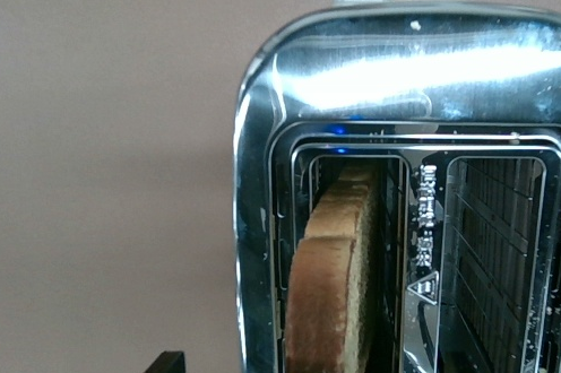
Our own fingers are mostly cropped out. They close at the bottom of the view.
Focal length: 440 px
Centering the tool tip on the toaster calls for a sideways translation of 61 millimetres right.
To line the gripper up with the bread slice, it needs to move 7 millimetres right.
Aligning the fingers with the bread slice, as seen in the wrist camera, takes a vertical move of 41 millimetres up.
